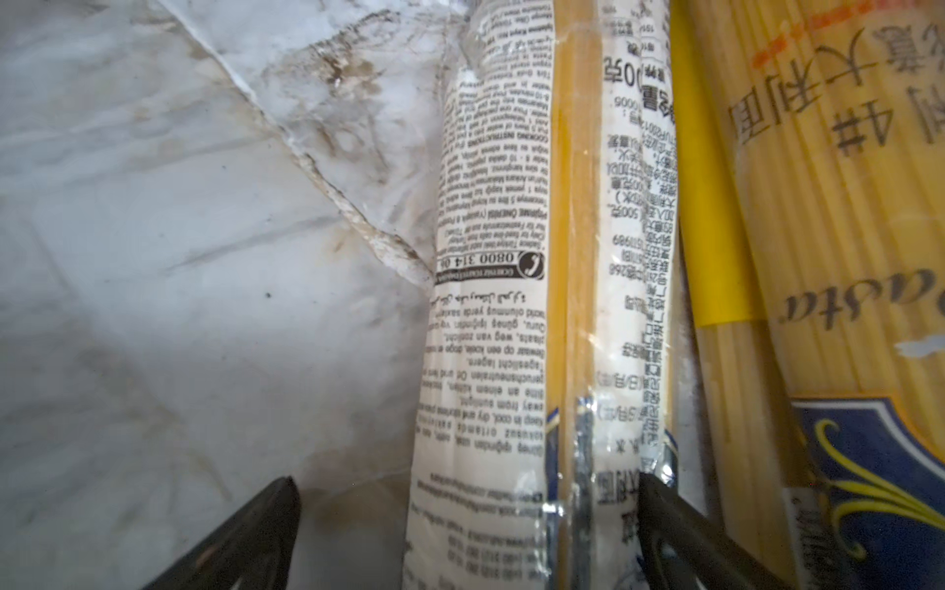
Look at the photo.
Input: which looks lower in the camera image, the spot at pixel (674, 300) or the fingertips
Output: the fingertips
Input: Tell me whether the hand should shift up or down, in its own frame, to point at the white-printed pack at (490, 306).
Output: up
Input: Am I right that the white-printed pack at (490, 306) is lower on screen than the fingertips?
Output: no
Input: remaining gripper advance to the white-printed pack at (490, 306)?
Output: 0.016 metres
